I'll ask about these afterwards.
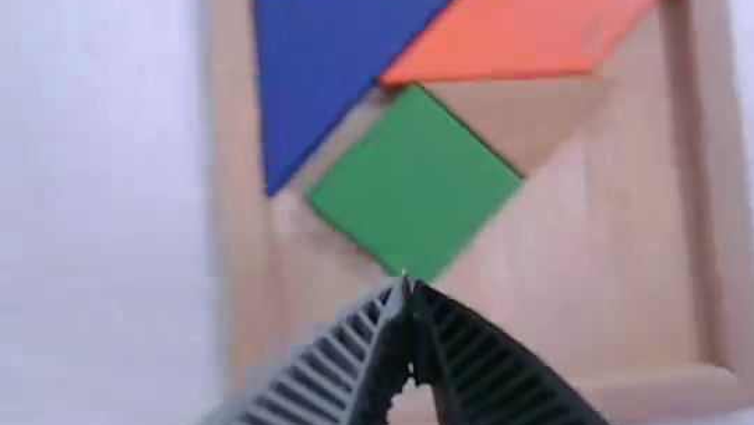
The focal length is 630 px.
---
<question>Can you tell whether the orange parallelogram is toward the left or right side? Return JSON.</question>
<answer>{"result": "right"}</answer>
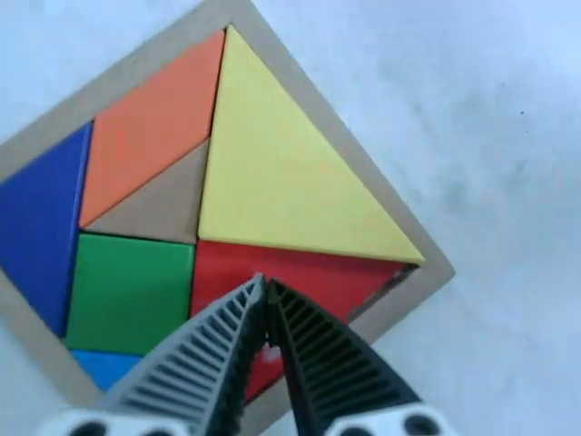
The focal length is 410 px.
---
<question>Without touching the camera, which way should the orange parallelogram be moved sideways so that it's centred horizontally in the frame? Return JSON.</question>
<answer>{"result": "right"}</answer>
